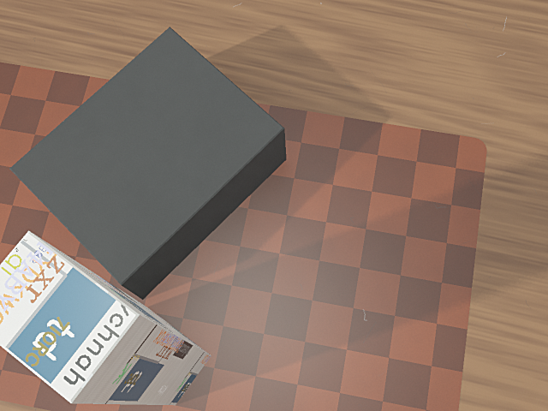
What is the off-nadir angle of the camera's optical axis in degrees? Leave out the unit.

17

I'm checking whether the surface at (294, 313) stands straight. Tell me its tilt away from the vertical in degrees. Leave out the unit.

90

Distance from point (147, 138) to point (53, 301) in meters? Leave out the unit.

0.188

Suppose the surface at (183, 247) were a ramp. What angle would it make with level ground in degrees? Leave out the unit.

90

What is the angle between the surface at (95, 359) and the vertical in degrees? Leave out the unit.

89

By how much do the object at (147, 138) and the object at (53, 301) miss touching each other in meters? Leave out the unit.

0.005

